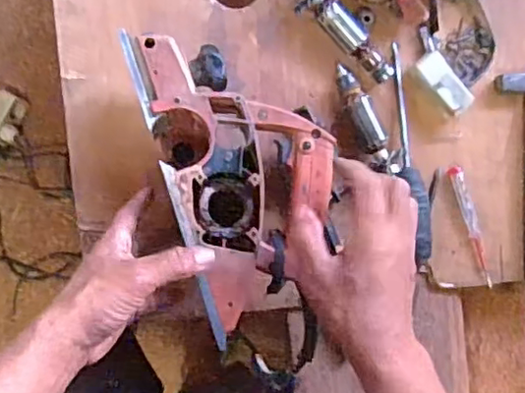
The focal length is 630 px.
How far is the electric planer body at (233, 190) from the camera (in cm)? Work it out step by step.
Edge pixels: (124, 32), (223, 351)
Real span ≈ 30.6 cm
Span in pixels = √((223 - 124)² + (351 - 32)²) = 334 px
Depth = focal length · real span / span in pixels = 630 · 30.6 / 334 = 57.7 cm
